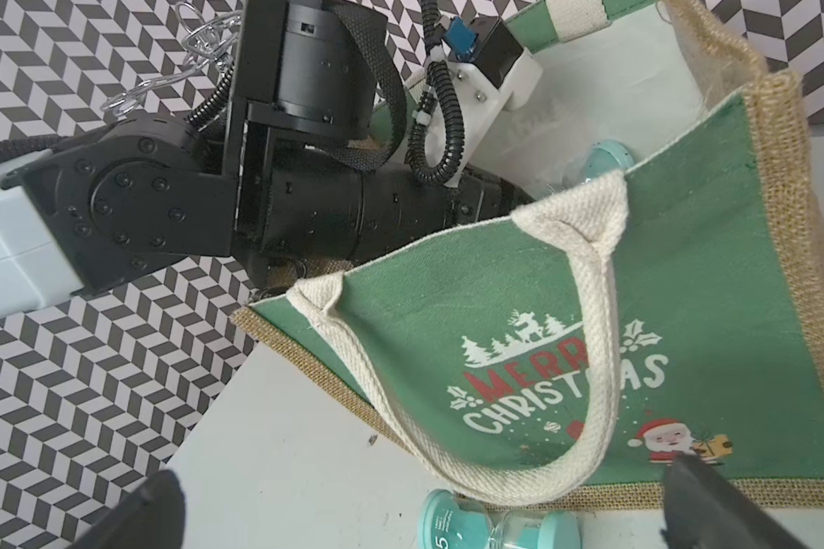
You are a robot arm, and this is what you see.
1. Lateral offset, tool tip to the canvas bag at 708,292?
Looks like 12.0 centimeters right.
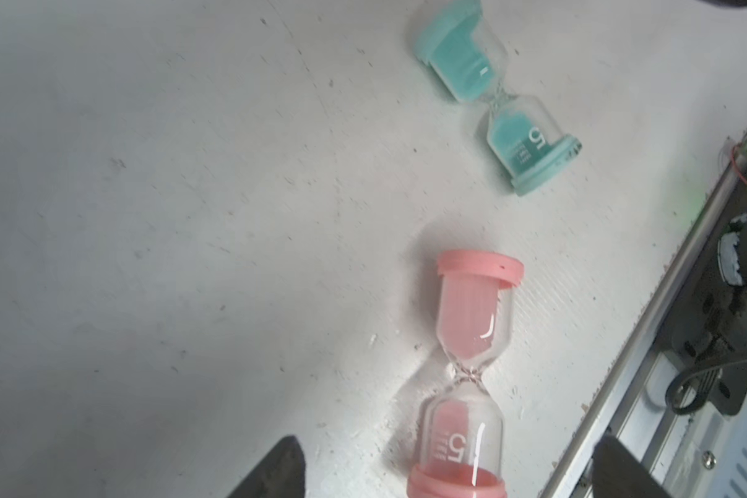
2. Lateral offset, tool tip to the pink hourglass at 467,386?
Looks like 2.4 centimeters right.
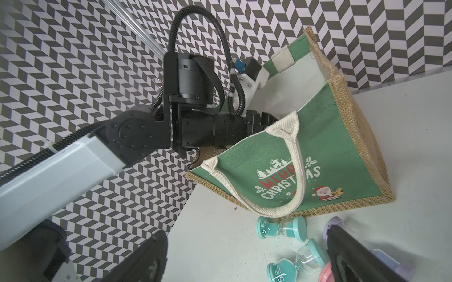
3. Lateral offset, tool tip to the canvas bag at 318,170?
Looks like 12.1 centimeters right.
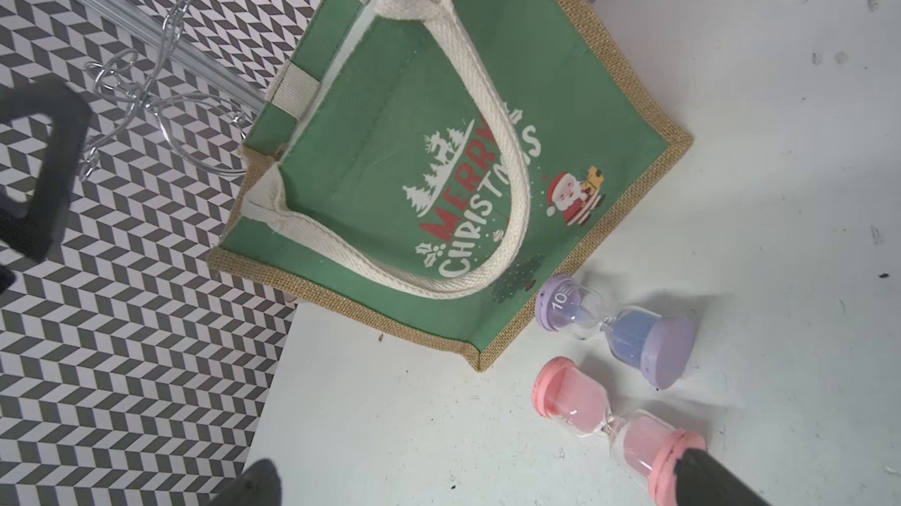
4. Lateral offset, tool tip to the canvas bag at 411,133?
Looks like 2.5 centimeters left.
